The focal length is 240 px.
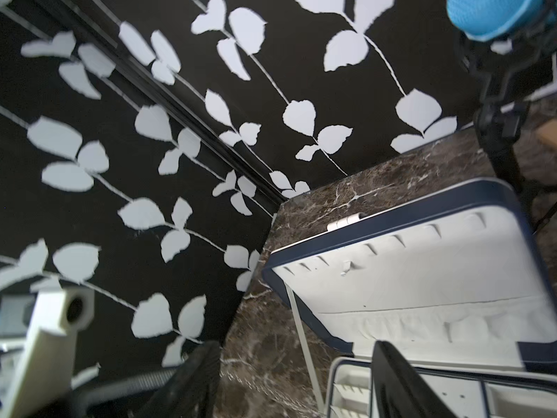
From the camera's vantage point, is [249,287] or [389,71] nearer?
[389,71]

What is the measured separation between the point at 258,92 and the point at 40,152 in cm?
49.9

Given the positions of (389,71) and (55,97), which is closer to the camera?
(389,71)

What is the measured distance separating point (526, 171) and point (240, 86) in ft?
1.924

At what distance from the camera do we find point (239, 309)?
701 mm

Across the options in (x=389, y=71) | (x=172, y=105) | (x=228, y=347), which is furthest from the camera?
(x=172, y=105)

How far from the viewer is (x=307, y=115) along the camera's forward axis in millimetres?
598

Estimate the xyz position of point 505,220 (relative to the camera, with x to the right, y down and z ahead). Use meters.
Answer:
(0.144, 0.007, 0.140)

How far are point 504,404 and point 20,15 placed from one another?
102.8 cm

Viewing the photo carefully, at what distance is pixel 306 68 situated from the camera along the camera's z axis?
510mm

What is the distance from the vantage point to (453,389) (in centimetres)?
20.6

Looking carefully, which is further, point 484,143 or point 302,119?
point 302,119

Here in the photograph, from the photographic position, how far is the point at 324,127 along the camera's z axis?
0.606m

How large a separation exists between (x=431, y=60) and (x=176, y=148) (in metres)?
0.666

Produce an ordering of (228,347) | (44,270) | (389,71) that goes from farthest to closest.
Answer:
1. (228,347)
2. (44,270)
3. (389,71)

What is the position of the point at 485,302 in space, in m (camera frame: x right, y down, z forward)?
(0.175, 0.073, 0.186)

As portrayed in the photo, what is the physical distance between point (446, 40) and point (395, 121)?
0.160 m

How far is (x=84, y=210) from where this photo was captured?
1.891 feet

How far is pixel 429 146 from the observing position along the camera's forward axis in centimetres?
49.2

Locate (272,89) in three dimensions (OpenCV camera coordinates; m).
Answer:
(-0.013, -0.269, 0.581)

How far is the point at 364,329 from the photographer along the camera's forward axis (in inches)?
11.26

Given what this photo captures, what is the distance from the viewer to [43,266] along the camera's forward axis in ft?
1.700

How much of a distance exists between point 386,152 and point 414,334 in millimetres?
446
